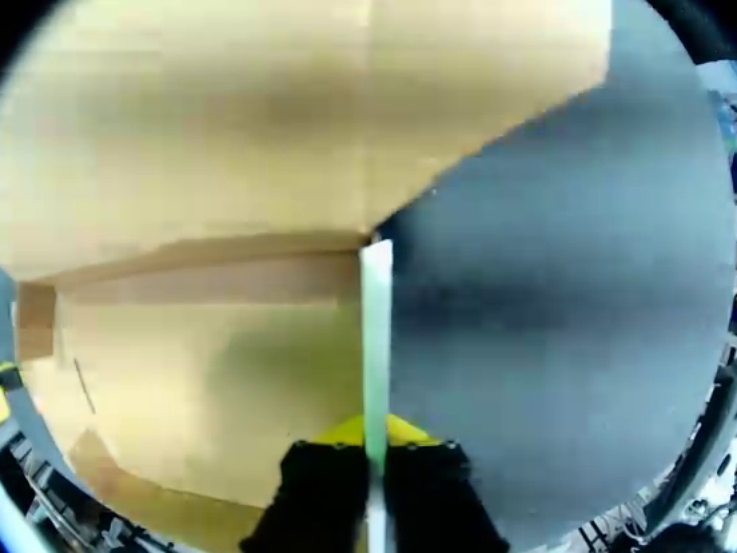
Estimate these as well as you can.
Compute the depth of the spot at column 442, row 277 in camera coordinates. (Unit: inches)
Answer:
~3.9 inches
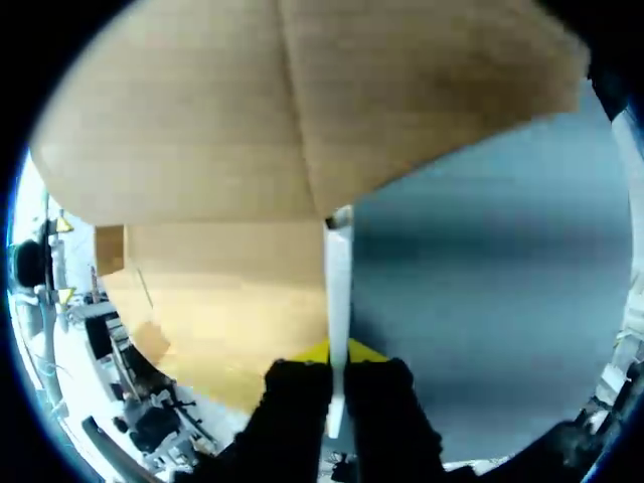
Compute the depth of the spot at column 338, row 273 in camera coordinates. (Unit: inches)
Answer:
~2.5 inches
